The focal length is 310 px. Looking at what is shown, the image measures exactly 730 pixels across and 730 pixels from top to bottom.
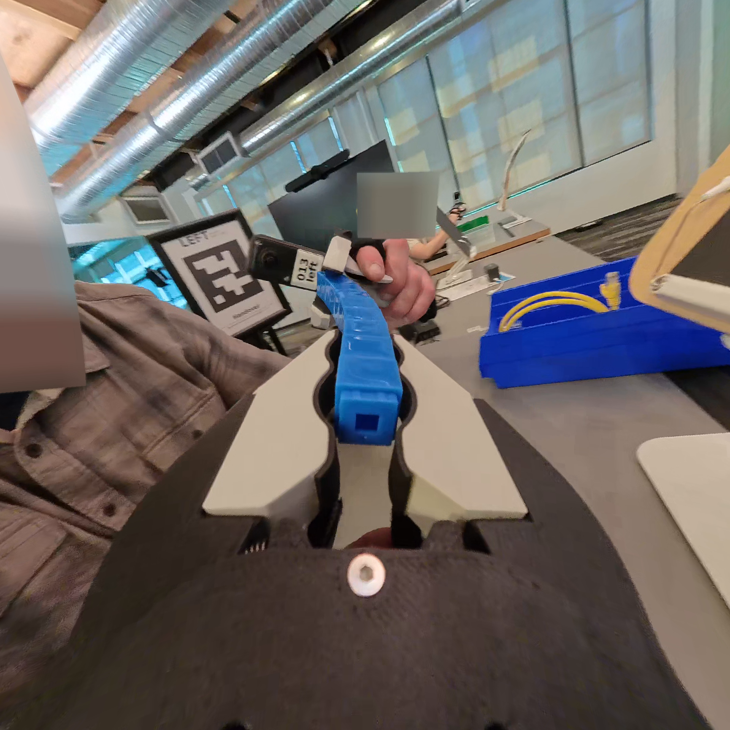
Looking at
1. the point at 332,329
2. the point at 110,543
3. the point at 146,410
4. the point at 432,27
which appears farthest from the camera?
the point at 432,27

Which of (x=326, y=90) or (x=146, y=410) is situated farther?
(x=326, y=90)

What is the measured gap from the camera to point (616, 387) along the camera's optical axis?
40.0 centimetres

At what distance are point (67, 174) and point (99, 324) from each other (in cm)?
539.8

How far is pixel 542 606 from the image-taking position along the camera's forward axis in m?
0.05

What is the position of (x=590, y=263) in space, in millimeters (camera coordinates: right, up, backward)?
(743, 333, -1008)

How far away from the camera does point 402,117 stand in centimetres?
433.2

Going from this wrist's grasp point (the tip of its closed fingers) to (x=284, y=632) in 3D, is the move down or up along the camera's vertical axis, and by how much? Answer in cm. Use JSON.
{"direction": "down", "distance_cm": 5.3}

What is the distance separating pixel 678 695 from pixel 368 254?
0.26 meters

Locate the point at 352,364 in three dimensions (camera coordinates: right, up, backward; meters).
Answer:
(-0.004, 0.000, -0.101)

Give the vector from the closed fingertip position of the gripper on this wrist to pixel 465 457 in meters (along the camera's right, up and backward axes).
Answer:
(0.024, -0.037, 0.078)

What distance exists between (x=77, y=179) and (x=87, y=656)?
210.84 inches

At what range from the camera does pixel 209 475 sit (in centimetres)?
7.0

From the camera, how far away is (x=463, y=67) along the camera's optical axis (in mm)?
3924

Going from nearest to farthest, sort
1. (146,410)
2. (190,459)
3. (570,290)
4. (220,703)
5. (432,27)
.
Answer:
1. (220,703)
2. (190,459)
3. (146,410)
4. (570,290)
5. (432,27)

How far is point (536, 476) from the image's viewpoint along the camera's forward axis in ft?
0.23

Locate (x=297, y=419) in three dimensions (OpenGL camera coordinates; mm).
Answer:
(-19, -15, -85)

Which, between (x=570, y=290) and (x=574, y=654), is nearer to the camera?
(x=574, y=654)

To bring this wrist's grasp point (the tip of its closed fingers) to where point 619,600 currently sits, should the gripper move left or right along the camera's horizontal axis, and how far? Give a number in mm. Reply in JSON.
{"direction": "right", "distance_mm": 42}

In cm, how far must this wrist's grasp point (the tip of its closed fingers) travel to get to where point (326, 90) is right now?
498.2

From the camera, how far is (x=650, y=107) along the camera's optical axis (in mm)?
3623

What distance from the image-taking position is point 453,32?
380.2cm

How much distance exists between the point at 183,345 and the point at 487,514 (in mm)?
453

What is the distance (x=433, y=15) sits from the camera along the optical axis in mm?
3234

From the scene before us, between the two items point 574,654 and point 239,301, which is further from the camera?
point 239,301

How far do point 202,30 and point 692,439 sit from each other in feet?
11.71

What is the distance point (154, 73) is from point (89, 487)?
3.61 m
